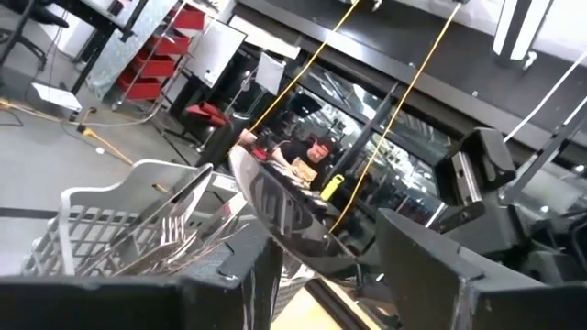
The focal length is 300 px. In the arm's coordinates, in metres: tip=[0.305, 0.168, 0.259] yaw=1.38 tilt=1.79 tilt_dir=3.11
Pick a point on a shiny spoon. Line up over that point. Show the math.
Shiny spoon: at (279, 211)
Where the gripper would land: (317, 228)
Offset right in the image ≈ -0.017 m
Offset up in the image ≈ -0.019 m (as if seen from straight overhead; perspective puts the point's pixel above the landing spot)
Image right, in the arm's axes = (cos(yaw), sin(yaw)) = (cos(1.38), sin(1.38)) = (0.190, 0.982)
Image up, in the arm's axes = (-sin(yaw), cos(yaw)) = (-0.982, 0.190)
Move = offset right × image right + offset up × image up = -0.017 × (0.190, 0.982) + (-0.019) × (-0.982, 0.190) = (0.015, -0.020) m
Target = tip + move = (0.305, 0.168) + (0.015, -0.020) = (0.320, 0.148) m
Length of the move = √(0.015² + (-0.020)²) = 0.025 m
Lined up before moving (within 0.02 m)? 0.025 ≥ 0.02, so no
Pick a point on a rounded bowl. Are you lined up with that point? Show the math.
Rounded bowl: at (266, 198)
Where the gripper would land: (317, 228)
Offset right in the image ≈ -0.023 m
Offset up in the image ≈ -0.020 m (as if seen from straight overhead; perspective puts the point's pixel above the landing spot)
Image right, in the arm's axes = (cos(yaw), sin(yaw)) = (cos(1.38), sin(1.38)) = (0.190, 0.982)
Image up, in the arm's axes = (-sin(yaw), cos(yaw)) = (-0.982, 0.190)
Move = offset right × image right + offset up × image up = -0.023 × (0.190, 0.982) + (-0.020) × (-0.982, 0.190) = (0.015, -0.026) m
Target = tip + move = (0.305, 0.168) + (0.015, -0.026) = (0.320, 0.142) m
Length of the move = √(0.015² + (-0.026)²) = 0.030 m
Lined up (within 0.02 m)? 0.030 ≥ 0.02, so no
